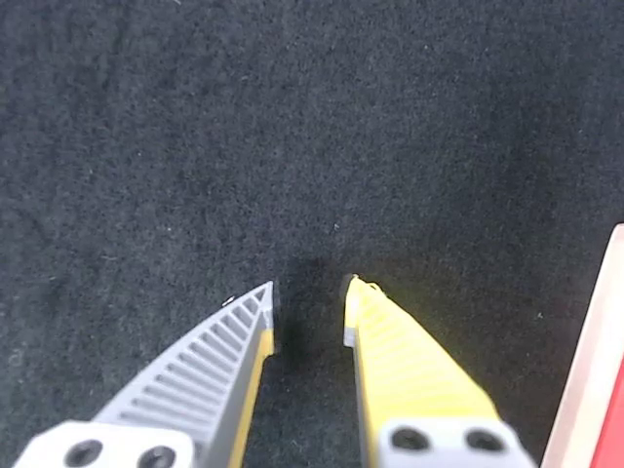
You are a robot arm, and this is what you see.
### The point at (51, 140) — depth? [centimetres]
13.2 cm

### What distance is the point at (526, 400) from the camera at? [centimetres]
15.1 cm

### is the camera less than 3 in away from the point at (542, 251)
Nope

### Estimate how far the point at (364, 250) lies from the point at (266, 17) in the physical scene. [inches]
3.1 in

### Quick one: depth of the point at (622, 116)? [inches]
6.0 in

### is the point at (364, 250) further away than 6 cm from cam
Yep

